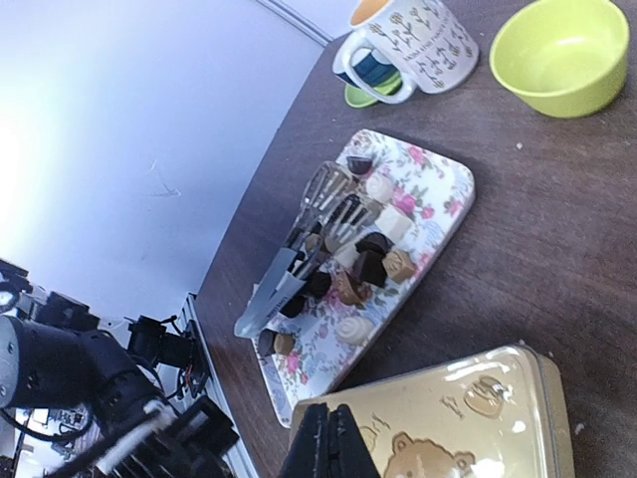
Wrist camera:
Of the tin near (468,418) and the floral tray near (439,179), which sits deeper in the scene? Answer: floral tray
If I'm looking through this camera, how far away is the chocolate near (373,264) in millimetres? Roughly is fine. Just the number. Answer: 287
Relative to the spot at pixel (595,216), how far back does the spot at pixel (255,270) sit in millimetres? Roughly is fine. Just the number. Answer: 363
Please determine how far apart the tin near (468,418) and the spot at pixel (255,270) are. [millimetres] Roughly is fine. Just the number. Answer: 429
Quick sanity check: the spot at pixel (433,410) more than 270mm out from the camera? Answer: No
